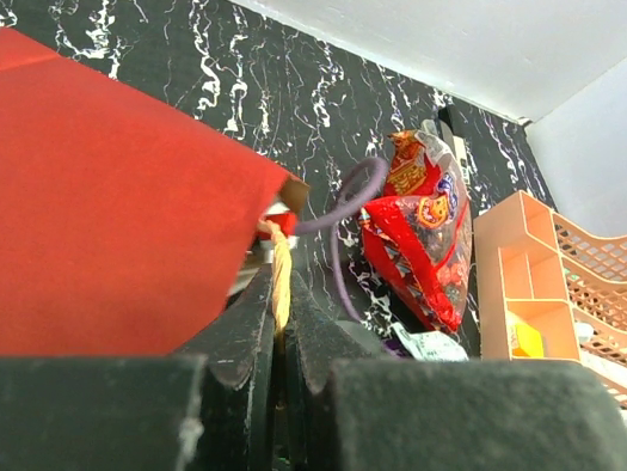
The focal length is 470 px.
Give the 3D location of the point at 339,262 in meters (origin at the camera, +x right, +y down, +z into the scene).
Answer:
(0.030, 0.031, 0.547)

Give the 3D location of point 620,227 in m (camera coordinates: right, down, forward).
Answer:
(0.549, -0.014, 0.861)

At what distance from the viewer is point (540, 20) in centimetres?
82.2

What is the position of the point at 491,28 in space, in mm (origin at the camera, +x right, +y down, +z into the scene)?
(313, -365, 823)

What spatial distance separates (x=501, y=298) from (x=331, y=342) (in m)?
0.587

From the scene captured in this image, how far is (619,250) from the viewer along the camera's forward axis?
2.398ft

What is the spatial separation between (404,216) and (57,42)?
414 mm

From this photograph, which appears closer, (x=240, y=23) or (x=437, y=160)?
(x=437, y=160)

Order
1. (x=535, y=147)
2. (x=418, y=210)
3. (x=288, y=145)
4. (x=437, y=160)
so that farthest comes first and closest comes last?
(x=535, y=147)
(x=288, y=145)
(x=437, y=160)
(x=418, y=210)

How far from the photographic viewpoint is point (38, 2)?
0.489 m

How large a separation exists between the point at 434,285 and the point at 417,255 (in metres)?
0.043

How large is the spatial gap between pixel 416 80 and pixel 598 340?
51.8 centimetres

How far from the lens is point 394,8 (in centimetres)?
76.0

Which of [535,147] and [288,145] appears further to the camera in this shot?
[535,147]

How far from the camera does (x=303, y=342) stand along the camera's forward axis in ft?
0.288

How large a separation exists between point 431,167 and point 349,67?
0.308 meters

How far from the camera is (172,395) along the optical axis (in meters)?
0.033

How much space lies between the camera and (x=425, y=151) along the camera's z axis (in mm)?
569

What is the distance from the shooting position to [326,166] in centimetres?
61.7

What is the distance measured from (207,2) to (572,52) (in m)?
0.689

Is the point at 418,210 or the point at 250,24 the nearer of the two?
the point at 418,210

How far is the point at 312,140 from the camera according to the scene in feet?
2.059

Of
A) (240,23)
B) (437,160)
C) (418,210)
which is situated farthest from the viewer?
(240,23)
